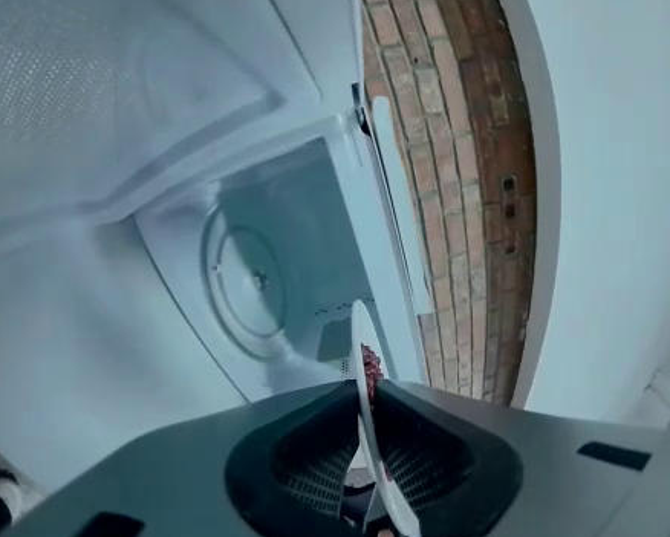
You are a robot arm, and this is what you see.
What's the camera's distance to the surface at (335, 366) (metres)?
0.334 m
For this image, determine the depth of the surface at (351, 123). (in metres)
0.152 m
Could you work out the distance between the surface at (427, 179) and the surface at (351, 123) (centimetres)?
44.1 cm
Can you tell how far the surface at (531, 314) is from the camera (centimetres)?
58.5 cm
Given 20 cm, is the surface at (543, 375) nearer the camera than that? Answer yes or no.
no
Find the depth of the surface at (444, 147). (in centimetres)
48.3 cm
